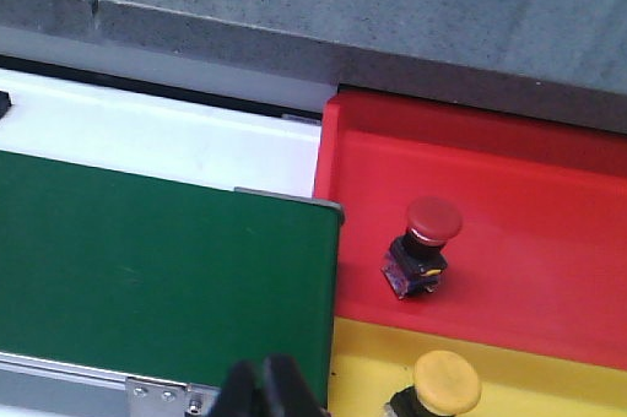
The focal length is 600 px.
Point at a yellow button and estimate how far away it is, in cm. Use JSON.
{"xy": [448, 386], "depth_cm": 33.6}
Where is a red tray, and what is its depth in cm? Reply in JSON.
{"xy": [549, 276], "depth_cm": 48.9}
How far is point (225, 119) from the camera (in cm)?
57.5
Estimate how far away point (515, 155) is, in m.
0.572
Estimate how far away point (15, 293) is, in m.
0.353
